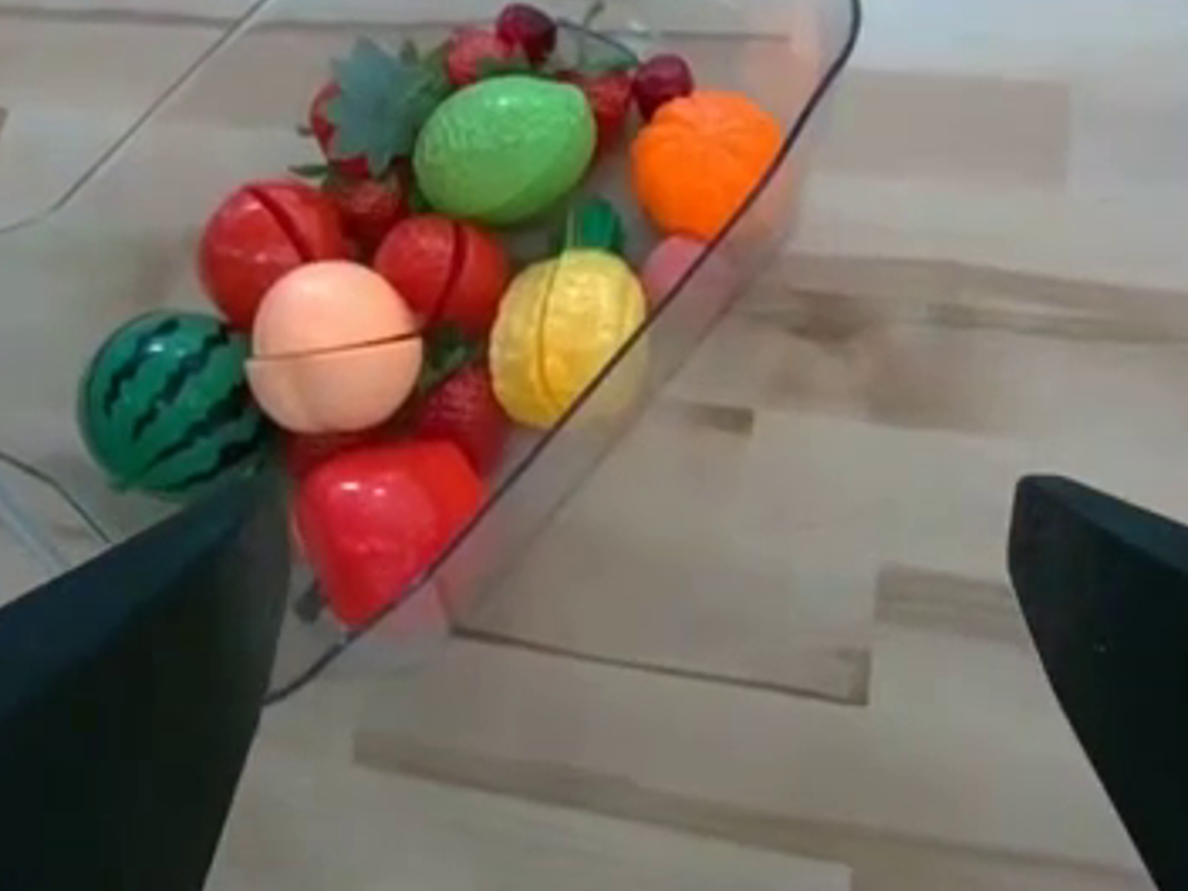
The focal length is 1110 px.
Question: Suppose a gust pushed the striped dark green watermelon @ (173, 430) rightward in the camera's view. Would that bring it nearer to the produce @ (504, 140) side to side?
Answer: Yes

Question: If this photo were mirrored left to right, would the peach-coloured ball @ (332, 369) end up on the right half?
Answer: Yes

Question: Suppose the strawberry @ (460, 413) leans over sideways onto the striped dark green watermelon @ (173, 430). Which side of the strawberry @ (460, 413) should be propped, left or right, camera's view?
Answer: Left

